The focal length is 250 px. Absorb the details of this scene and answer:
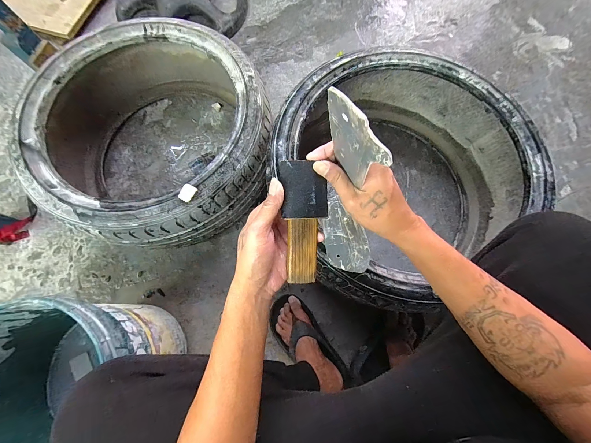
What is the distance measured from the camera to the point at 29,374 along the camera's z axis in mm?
514

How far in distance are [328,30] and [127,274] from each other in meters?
1.143

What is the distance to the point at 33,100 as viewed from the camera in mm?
595

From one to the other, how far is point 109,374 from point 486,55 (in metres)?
1.475

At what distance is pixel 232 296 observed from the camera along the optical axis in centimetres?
29.3

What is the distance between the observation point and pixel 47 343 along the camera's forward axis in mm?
543

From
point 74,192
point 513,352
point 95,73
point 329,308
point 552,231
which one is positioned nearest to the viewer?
point 513,352

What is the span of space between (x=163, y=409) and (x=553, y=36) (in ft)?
5.705

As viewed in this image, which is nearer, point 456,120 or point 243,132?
point 243,132

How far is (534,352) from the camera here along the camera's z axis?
25.1 centimetres

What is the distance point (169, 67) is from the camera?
2.742 feet

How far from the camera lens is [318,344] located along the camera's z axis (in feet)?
1.966

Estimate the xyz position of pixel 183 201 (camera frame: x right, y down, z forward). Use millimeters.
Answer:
(-230, -40, 517)

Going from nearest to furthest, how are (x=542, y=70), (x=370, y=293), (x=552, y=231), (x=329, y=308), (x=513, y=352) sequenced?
(x=513, y=352) → (x=552, y=231) → (x=370, y=293) → (x=329, y=308) → (x=542, y=70)

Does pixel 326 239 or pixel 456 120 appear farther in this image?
pixel 456 120

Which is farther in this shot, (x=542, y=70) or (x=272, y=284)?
(x=542, y=70)

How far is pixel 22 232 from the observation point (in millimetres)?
744

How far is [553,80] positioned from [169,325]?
61.19 inches

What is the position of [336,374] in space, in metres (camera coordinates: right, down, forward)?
(0.093, 0.350, 0.575)

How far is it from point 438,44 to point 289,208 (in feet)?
3.812

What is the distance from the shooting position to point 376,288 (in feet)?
1.514

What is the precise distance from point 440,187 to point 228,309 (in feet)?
2.488

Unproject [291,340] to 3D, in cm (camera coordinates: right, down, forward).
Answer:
(-1.0, 29.3, 62.0)
